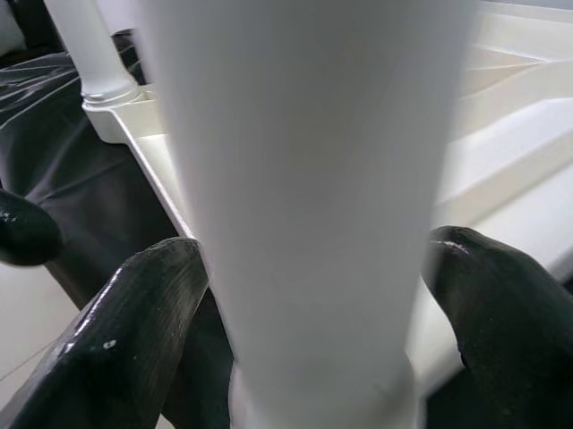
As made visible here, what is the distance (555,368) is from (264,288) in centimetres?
5.1

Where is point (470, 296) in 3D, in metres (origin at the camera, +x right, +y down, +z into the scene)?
(0.039, 0.018, 0.076)

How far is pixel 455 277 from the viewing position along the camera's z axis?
0.081m

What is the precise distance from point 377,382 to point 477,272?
0.120 ft

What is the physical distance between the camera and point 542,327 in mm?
61

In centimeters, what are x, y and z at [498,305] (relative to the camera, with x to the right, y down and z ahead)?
(4.1, 1.8, 6.9)

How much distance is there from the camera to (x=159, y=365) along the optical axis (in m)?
0.068

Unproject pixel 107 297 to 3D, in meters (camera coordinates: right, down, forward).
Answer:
(-0.032, 0.016, 0.065)

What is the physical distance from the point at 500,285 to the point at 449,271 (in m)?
0.014

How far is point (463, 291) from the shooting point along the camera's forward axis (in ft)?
0.256

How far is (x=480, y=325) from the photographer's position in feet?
0.240

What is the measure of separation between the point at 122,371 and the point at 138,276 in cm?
1.7

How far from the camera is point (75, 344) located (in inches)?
2.23

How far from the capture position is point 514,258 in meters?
0.071

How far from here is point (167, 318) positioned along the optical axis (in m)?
0.072

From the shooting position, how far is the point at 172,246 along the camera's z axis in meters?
0.080
